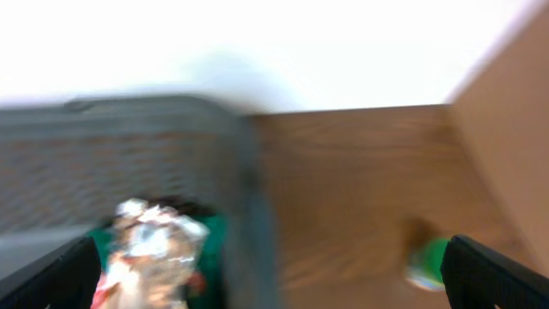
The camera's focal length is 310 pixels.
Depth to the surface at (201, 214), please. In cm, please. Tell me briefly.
The camera sees the surface at (201, 214) at a depth of 42.9 cm.
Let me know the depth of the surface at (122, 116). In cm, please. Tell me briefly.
In this image, the depth of the surface at (122, 116) is roughly 30.5 cm.
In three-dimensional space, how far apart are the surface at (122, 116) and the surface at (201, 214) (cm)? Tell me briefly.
The straight-line distance between the surface at (122, 116) and the surface at (201, 214) is 18.0 cm.
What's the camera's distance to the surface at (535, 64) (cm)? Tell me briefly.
In this image, the depth of the surface at (535, 64) is roughly 55.2 cm.
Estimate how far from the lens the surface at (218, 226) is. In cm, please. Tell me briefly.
The surface at (218, 226) appears at a camera distance of 41.6 cm.
